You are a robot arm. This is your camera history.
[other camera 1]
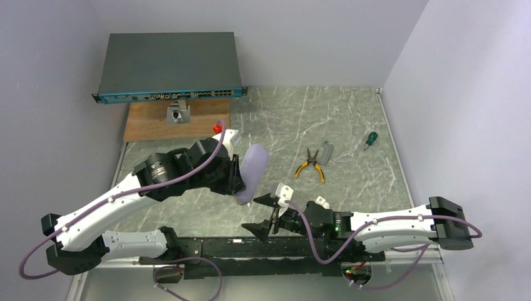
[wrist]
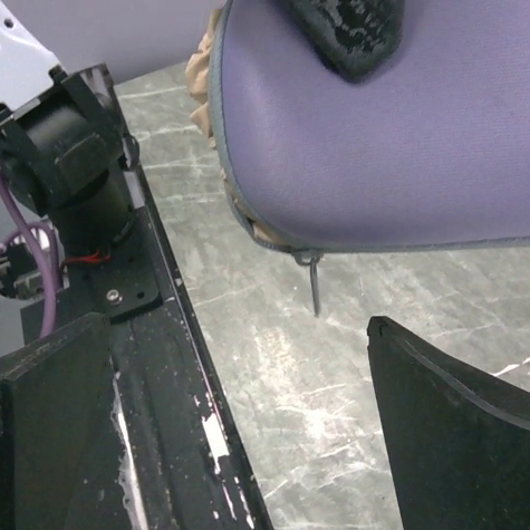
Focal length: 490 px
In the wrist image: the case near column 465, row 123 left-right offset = Right: 0.05 m
